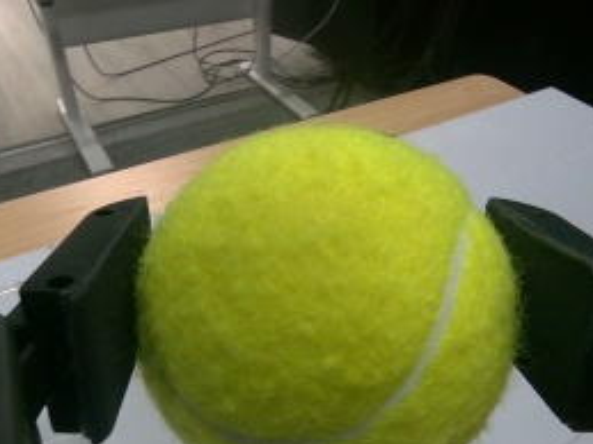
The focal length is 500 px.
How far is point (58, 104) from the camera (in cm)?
187.4
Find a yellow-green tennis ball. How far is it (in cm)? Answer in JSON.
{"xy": [328, 282], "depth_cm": 7.4}
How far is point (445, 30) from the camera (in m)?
1.454
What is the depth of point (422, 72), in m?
1.570
